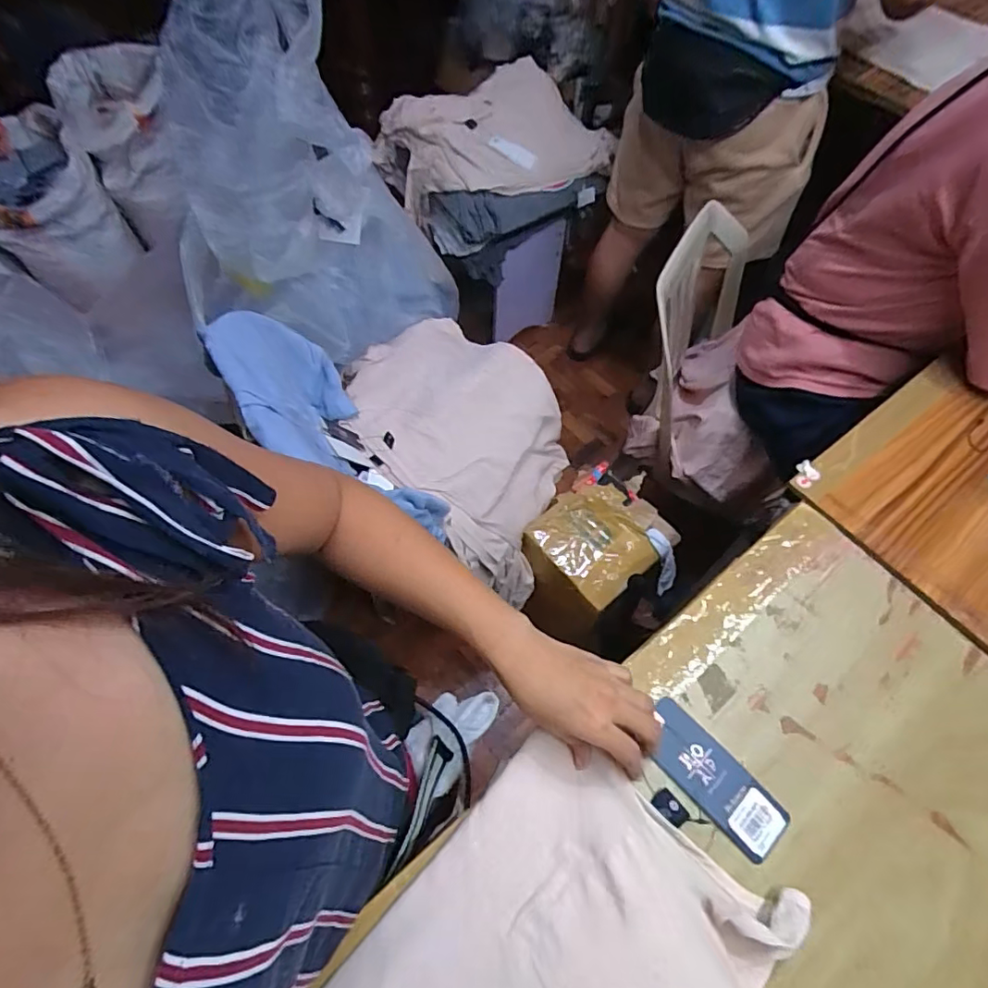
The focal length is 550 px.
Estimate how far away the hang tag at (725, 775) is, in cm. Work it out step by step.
Edge pixels: (656, 702), (785, 831)
True size ~ 14.0 cm
Apparent size = sqrt((785 - 656)**2 + (831 - 702)**2) = 182 px
Distance from the camera = focal length * true size / apparent size = 550 * 14.0 / 182 = 42.3 cm
